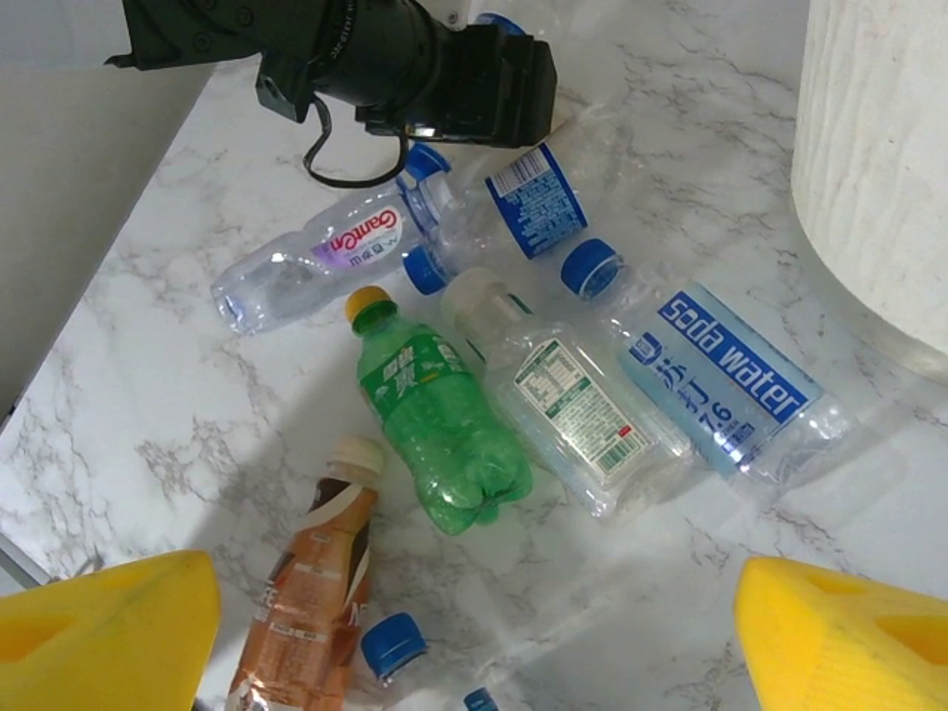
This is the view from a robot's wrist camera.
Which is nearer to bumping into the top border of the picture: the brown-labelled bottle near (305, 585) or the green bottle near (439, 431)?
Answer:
the green bottle
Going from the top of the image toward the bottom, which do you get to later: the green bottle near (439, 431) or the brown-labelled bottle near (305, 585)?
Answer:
the brown-labelled bottle
